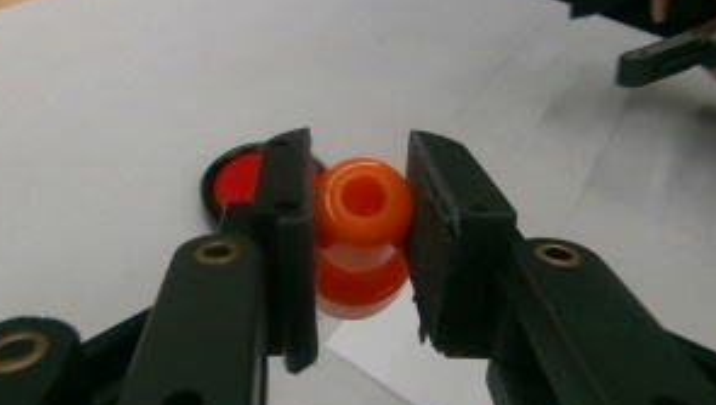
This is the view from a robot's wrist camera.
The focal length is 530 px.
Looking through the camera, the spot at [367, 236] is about ten centimetres away.
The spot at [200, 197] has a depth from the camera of twenty-six centimetres.
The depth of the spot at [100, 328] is twenty centimetres.
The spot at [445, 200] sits nine centimetres from the camera.
